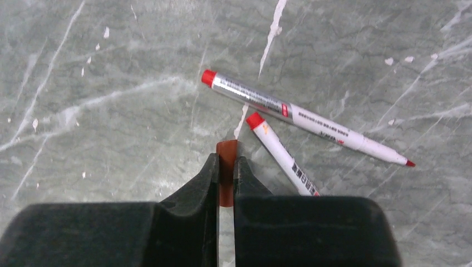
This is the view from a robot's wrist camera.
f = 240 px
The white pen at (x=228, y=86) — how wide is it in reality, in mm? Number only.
11

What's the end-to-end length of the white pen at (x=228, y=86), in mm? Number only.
135

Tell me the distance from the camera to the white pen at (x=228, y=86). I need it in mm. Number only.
142

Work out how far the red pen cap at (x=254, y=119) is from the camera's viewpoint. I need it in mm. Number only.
141

